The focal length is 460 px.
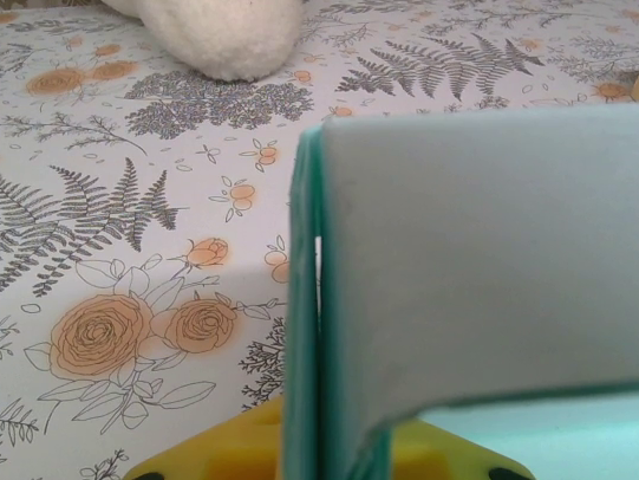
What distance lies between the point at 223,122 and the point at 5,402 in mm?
192

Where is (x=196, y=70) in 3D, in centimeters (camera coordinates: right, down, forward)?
(-9.1, -12.5, 34.2)

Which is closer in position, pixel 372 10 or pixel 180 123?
pixel 180 123

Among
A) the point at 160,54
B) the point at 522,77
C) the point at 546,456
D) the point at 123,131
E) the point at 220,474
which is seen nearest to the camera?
the point at 220,474

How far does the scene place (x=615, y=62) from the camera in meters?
0.340

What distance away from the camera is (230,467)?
71mm

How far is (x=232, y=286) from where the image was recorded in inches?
7.89

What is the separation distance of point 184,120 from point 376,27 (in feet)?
0.631

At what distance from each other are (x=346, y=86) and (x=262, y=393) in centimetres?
22.7

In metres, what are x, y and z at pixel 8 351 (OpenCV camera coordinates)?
(-0.123, 0.044, 0.179)

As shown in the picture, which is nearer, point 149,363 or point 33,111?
point 149,363

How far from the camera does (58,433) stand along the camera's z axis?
0.156 metres

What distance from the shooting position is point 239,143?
0.276 m

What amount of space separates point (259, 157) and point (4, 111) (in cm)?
18.7

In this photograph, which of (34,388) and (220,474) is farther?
(34,388)

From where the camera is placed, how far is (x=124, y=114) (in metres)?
0.302

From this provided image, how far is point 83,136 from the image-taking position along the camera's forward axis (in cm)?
28.4

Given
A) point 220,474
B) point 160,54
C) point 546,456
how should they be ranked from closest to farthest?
point 220,474, point 546,456, point 160,54

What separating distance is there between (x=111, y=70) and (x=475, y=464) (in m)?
0.370

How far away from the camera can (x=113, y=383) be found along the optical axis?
0.169 meters

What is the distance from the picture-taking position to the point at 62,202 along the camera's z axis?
9.50 inches

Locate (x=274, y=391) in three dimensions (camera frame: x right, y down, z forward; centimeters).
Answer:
(-1.6, 5.5, 16.6)

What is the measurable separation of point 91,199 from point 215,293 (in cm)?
9.9
